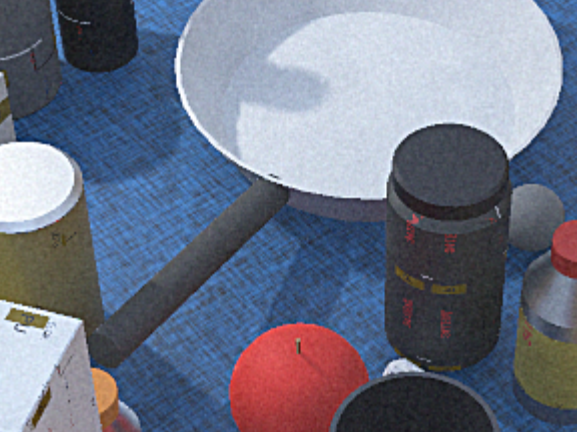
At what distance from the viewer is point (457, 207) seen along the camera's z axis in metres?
0.93

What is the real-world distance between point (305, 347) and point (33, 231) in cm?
15.2

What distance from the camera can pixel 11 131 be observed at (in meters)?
1.14

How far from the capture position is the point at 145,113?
1.19m

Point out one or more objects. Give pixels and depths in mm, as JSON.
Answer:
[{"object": "jar", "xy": [445, 247], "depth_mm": 952}, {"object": "pan", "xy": [341, 89], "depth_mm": 1191}]

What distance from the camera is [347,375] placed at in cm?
95.9

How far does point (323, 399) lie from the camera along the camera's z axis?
0.95m

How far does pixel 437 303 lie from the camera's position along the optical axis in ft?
3.23

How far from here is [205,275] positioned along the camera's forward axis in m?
1.02

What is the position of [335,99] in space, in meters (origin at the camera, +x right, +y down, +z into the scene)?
(0.030, -0.075, 1.184)

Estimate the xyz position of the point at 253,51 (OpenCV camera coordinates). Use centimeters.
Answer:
(-2.3, -10.8, 121.8)

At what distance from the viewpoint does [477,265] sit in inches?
38.08
